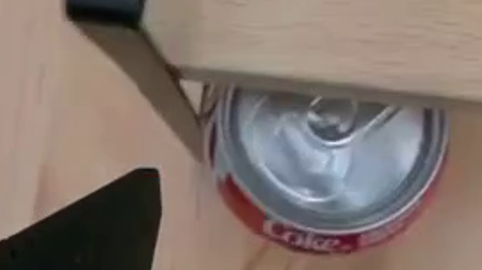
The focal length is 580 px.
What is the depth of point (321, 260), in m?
0.24
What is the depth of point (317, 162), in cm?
13.3
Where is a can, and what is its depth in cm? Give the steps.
Position in the image: (326, 164)
Opposite edges: (210, 164), (433, 186)
Span in the image = sqrt((433 - 210)^2 + (186 - 164)^2) = 224 px
Physical span ≈ 5.4 cm
Depth = focal length * physical span / span in the image = 580 * 5.4 / 224 = 14.0 cm
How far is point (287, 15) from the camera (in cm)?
11.5
